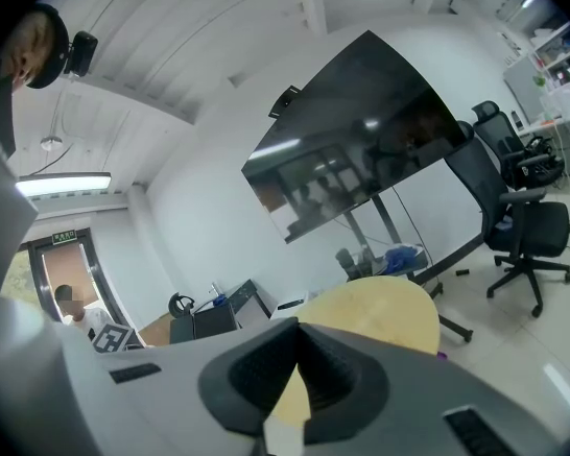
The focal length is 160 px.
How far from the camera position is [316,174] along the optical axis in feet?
2.689

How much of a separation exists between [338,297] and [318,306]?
0.299ft

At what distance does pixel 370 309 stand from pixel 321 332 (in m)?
0.451

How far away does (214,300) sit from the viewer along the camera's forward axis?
3.832 feet

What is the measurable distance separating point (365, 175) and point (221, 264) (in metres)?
1.531

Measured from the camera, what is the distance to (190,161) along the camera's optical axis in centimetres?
155.2

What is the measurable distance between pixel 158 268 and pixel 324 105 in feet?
7.740

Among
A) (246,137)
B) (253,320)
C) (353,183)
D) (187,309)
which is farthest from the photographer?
(253,320)

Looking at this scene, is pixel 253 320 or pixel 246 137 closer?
pixel 246 137

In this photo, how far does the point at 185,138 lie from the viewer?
1.545 metres

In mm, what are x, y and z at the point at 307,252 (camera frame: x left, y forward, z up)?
(-190, 1313, -204)

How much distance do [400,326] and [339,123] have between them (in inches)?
32.29

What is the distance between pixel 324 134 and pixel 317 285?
116.4 cm

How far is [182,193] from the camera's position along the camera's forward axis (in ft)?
5.368

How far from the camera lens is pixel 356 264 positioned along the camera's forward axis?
2.668 feet

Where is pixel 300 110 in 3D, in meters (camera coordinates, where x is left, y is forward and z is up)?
(-0.071, 0.737, 0.628)

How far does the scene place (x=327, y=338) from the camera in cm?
7.1

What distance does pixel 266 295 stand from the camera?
4.890ft

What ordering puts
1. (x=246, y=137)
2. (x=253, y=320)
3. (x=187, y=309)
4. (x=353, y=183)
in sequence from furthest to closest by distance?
(x=253, y=320) > (x=246, y=137) > (x=187, y=309) > (x=353, y=183)

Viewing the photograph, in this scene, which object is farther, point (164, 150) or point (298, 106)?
point (164, 150)

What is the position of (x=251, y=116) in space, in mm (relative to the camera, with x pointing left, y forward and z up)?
(321, 1298, 1032)

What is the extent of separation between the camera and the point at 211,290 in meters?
1.612

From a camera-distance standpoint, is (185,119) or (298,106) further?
(185,119)
